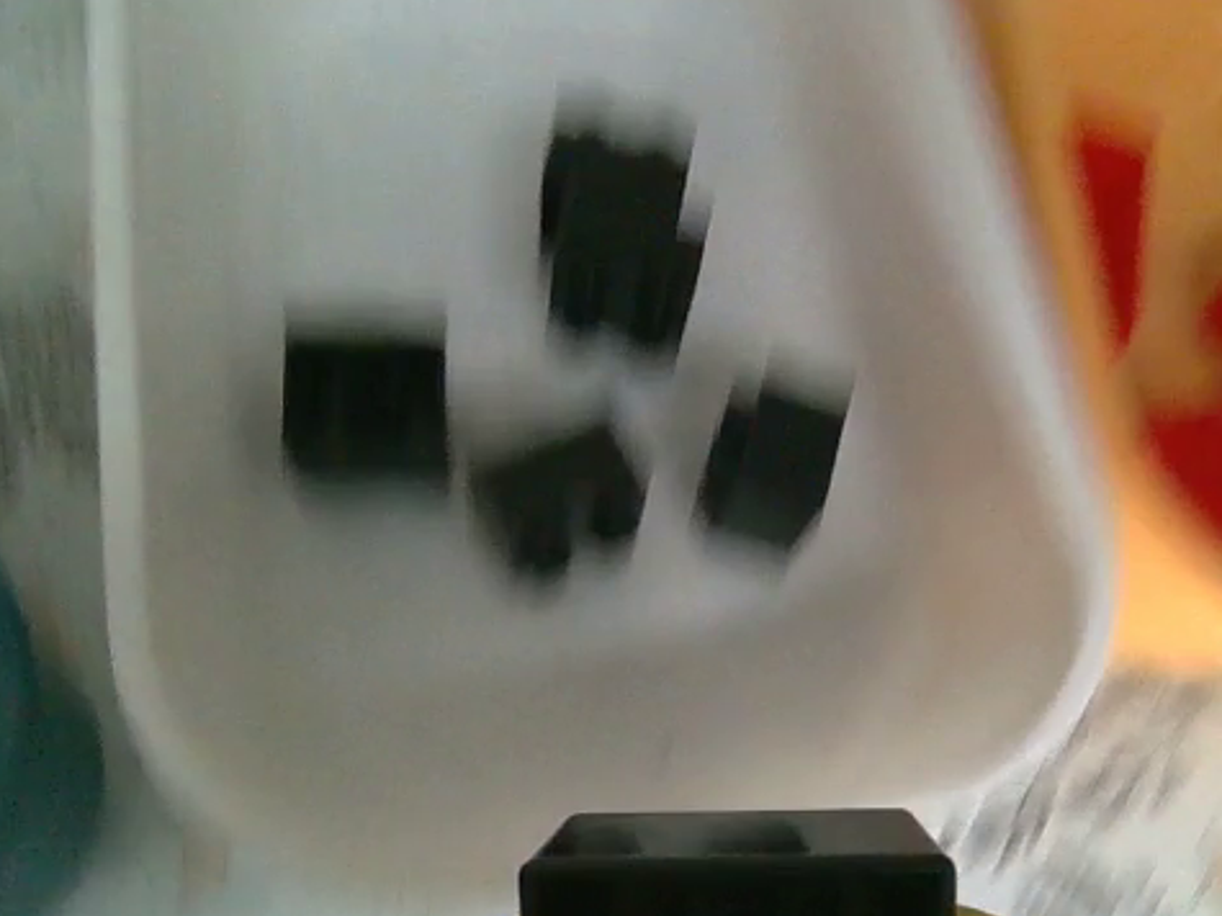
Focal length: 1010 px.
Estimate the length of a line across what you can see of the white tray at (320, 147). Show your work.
Actual size ~ 16.3 cm
Opposite edges: (105, 434), (1075, 413)
Size in the image = sqrt((1075 - 105)**2 + (434 - 413)**2) = 970 px
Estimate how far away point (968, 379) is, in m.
0.21
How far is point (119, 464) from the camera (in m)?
0.15
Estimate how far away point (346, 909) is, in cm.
19.7
